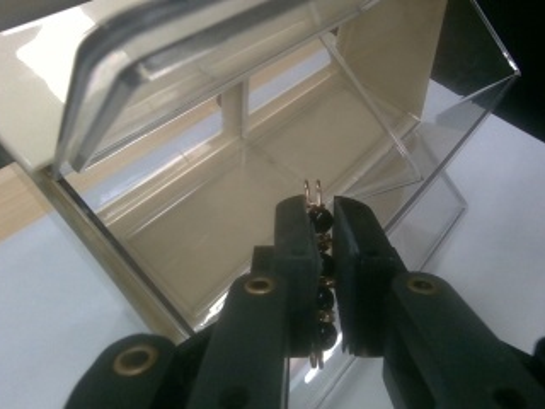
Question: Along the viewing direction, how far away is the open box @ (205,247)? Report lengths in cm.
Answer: Depth: 22.7 cm.

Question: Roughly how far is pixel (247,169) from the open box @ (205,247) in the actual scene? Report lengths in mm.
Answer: 66 mm

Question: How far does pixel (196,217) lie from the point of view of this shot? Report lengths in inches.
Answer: Roughly 9.3 in from the viewpoint.

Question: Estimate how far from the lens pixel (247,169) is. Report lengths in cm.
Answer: It's about 26.1 cm away.

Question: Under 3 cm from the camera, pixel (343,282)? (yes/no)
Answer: No

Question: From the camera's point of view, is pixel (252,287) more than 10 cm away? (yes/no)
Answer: No

